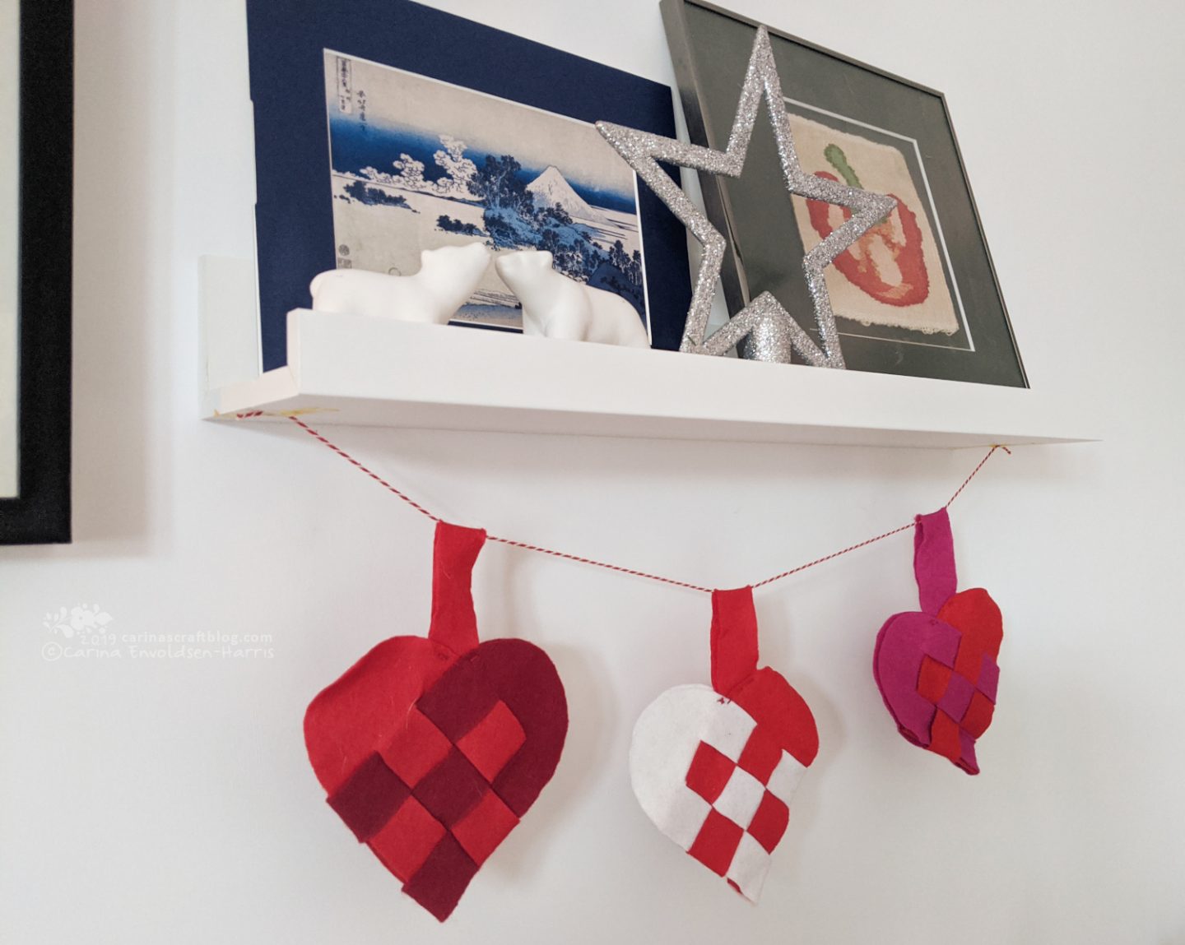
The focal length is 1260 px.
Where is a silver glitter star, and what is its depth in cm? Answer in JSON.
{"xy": [731, 164], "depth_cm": 82.2}
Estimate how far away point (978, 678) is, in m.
0.996
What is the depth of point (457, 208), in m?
0.798
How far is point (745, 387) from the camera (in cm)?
76.1
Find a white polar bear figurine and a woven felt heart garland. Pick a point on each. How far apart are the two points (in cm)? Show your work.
White polar bear figurine: at (406, 290), depth ~ 68.3 cm
Woven felt heart garland: at (439, 739), depth ~ 74.5 cm
Gap in the image plane ~ 25.6 cm
Depth gap = 74.5 - 68.3 = 6.2 cm
Straight-line distance = sqrt(gap in the image plane**2 + depth gap**2) = sqrt(25.6**2 + 6.2**2) = 26.3 cm
